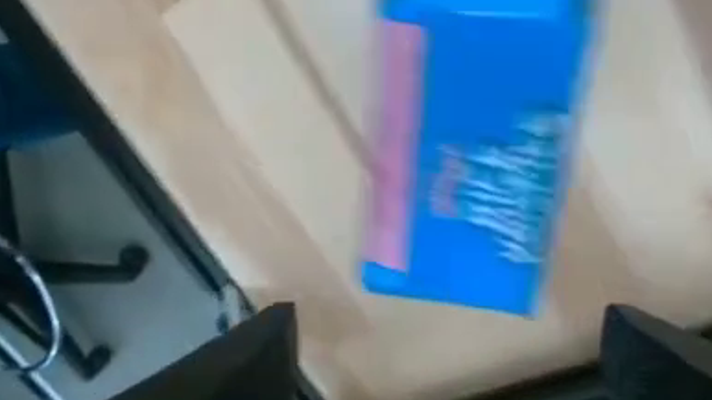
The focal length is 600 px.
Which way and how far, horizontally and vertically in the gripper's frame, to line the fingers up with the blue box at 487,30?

0.7 cm to the right, 5.1 cm up

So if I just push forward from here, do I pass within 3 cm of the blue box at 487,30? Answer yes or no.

no

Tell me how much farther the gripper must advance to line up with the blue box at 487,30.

~2.3 cm

